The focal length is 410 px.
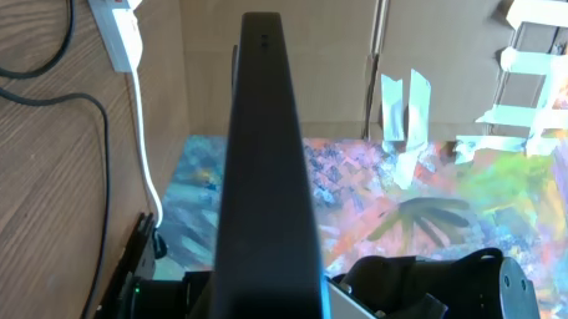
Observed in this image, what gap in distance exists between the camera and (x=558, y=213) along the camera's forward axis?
3.890ft

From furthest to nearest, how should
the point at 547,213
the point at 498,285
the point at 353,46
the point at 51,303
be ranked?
the point at 547,213 → the point at 353,46 → the point at 51,303 → the point at 498,285

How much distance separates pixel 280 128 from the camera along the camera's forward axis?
8.1cm

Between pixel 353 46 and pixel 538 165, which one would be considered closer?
pixel 353 46

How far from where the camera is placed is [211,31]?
2.883ft

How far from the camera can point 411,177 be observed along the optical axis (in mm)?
1113

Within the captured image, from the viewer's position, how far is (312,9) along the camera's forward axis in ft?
2.849

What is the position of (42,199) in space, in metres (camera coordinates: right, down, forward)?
(-0.210, 0.035, 0.342)

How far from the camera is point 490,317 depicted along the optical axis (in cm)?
23.1

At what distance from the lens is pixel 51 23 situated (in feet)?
1.124

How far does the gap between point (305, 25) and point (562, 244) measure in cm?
101.3

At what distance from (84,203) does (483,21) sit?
88.0 cm

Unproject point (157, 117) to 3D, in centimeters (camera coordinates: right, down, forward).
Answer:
(-22.3, -7.4, 69.9)

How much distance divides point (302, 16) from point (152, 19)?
13.82 inches

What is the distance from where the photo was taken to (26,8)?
12.07 inches

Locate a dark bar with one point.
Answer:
[262, 166]

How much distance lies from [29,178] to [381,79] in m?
0.801

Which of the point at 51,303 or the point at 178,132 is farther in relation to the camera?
the point at 178,132
